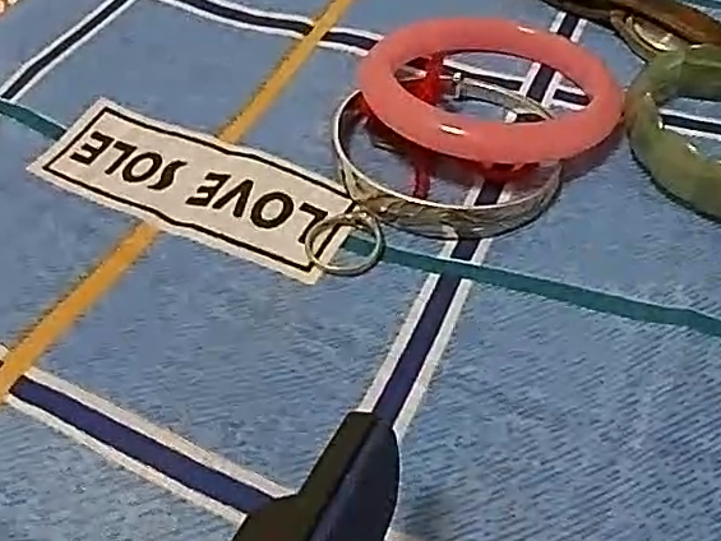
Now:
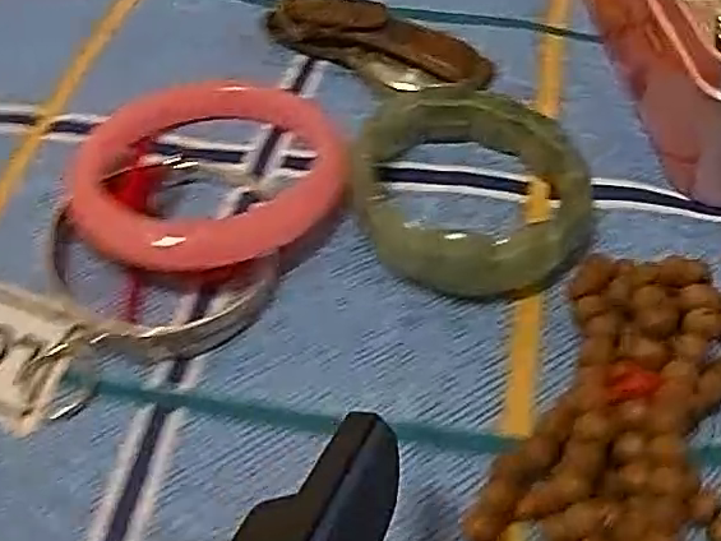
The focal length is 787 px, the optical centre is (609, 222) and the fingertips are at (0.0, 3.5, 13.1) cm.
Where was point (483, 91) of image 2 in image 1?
out of view
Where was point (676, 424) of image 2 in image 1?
out of view
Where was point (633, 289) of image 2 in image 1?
out of view
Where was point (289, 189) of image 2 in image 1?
[567, 115]
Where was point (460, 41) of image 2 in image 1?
[710, 17]
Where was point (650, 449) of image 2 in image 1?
out of view
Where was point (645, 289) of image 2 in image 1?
out of view
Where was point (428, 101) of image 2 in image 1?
[692, 59]
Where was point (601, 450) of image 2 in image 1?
out of view
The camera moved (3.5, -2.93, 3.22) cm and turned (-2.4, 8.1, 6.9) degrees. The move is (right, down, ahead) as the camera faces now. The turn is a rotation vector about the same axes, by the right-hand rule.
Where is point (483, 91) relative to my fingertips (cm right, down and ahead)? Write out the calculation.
Same point in image 1: out of view, so can't triangulate
Estimated depth ≈ 21.9 cm
Right of the camera = (x - centre x) * depth / focal length = (483 - 609) * 21.9 / 787 = -3.5 cm
Down from the camera = (y - centre y) * depth / focal length = (91 - 222) * 21.9 / 787 = -3.6 cm
Offset = (right, down, depth) - fingertips = (-3.5, -3.6, 21.9) - (0.0, 3.5, 13.1) = (-3.5, -7.1, 8.8) cm
Would closing now pinch that exact spot? no
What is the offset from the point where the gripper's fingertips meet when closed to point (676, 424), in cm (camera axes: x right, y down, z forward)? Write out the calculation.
Same point in image 1: out of view, so can't triangulate
Estimated depth ≈ 14.6 cm
Right of the camera = (x - centre x) * depth / focal length = (676 - 609) * 14.6 / 787 = 1.2 cm
Down from the camera = (y - centre y) * depth / focal length = (424 - 222) * 14.6 / 787 = 3.7 cm
Offset = (right, down, depth) - fingertips = (1.2, 3.7, 14.6) - (0.0, 3.5, 13.1) = (1.2, 0.2, 1.5) cm
Would closing now pinch that exact spot? maybe
